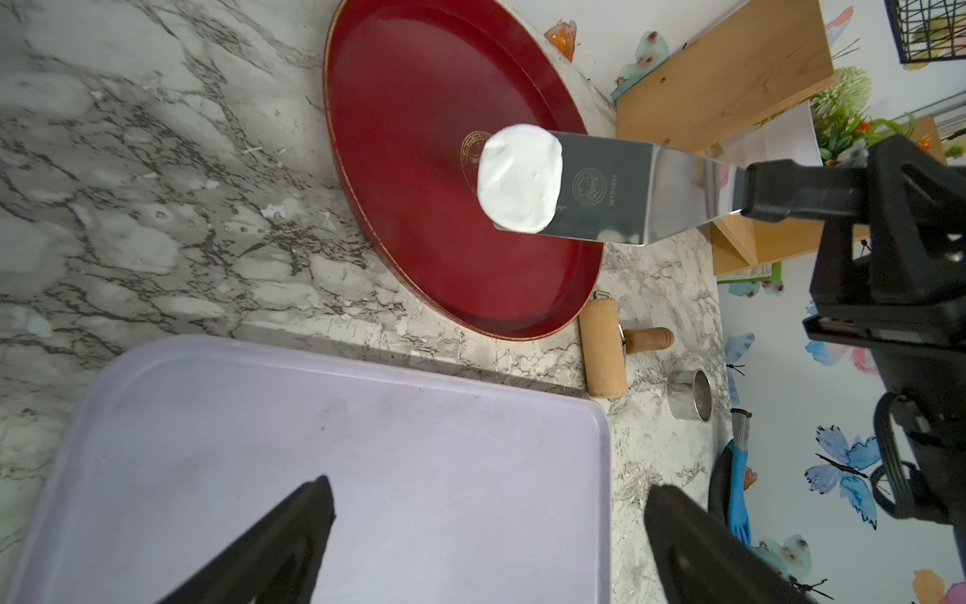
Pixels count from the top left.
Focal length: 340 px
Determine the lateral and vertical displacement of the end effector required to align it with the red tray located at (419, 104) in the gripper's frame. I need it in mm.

Go 55 mm to the left and 102 mm up.

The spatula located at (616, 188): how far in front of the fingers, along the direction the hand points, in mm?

About 133 mm, forward only.

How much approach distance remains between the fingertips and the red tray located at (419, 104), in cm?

Around 25.4 cm to go.

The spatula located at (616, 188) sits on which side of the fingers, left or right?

That's right.

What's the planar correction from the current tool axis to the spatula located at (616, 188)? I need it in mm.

The alignment correction needed for the spatula located at (616, 188) in the gripper frame is 72 mm to the right and 59 mm up.

